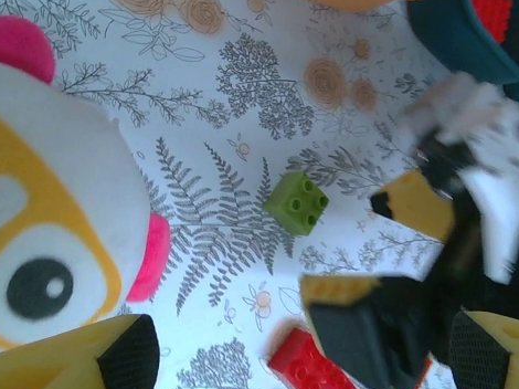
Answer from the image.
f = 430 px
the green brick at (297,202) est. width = 1.4 inches
